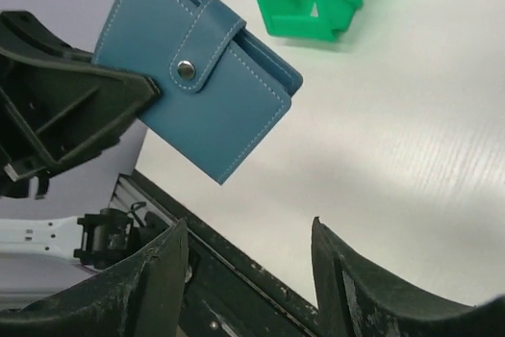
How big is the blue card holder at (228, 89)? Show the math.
True size ≈ 10.3 cm
Edges: (114, 3), (266, 133)
Size in the image = √((266 − 114)² + (133 − 3)²) = 200 px
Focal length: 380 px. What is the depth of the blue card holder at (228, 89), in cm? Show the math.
Depth = focal length × true size ÷ size in the image = 380 × 10.3 ÷ 200 = 19.6 cm
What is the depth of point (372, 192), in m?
0.387
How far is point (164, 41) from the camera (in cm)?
19.3
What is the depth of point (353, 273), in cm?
9.2
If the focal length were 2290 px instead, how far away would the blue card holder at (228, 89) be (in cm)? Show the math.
Depth = focal length × true size ÷ size in the image = 2290 × 10.3 ÷ 200 = 117.9 cm
